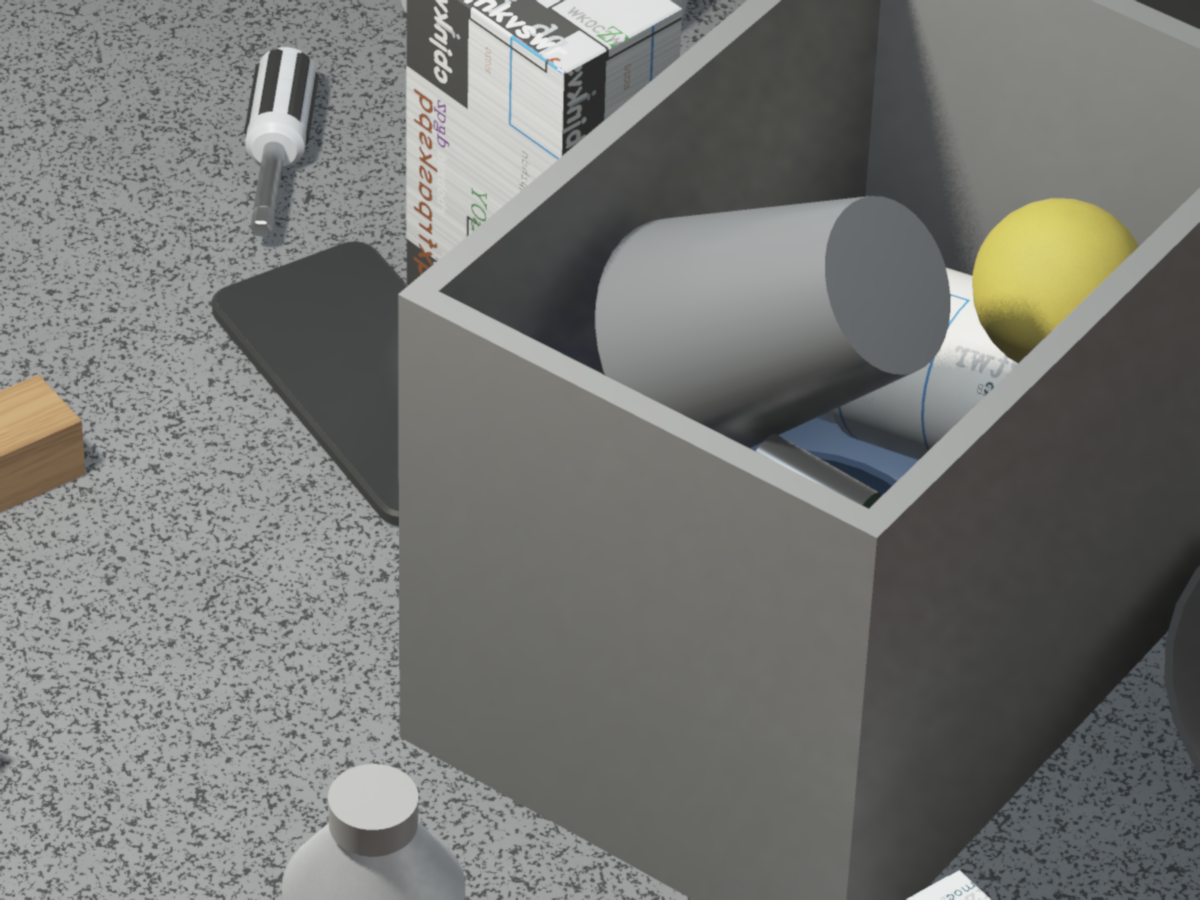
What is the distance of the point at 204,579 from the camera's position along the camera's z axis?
1985 mm

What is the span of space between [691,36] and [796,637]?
554 millimetres

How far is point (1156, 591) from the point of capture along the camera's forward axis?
1.946 metres

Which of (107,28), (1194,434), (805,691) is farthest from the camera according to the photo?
(107,28)

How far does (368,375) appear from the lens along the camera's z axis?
2.063 m

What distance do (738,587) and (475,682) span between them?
0.525 ft

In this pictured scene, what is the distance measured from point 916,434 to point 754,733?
7.81 inches

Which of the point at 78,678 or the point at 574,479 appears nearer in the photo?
the point at 574,479

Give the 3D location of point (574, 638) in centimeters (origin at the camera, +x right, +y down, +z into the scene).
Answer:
(-0.9, 6.7, 182.5)

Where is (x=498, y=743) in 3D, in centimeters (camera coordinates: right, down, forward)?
(-3.7, 10.8, 188.9)

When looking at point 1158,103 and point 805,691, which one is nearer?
point 805,691

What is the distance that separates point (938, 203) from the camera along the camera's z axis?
6.628ft

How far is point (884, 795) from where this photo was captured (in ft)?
5.904

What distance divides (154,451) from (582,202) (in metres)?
0.276

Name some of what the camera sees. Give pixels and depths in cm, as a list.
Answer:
- screwdriver (278, 124): 215.2 cm

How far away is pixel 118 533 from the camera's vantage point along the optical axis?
2.003 meters

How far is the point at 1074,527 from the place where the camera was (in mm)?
1843

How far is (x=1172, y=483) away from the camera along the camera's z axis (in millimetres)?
1910
